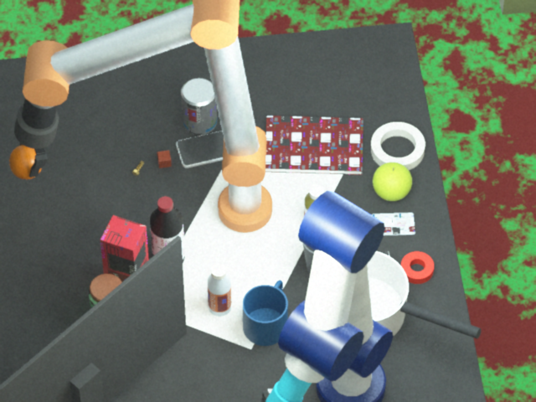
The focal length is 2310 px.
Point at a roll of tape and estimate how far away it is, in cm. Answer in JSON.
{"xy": [420, 260], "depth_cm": 472.2}
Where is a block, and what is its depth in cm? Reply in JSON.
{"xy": [164, 159], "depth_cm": 485.5}
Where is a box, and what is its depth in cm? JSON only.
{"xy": [123, 247], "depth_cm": 452.7}
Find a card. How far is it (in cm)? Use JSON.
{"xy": [397, 223], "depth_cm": 479.2}
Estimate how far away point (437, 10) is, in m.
6.215
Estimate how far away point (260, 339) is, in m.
4.602
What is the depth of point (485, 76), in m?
6.084
